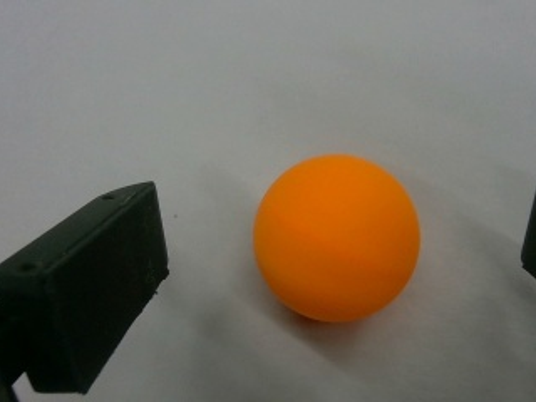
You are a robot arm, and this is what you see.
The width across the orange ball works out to 0.038 m.
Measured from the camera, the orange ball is 0.079 m away.
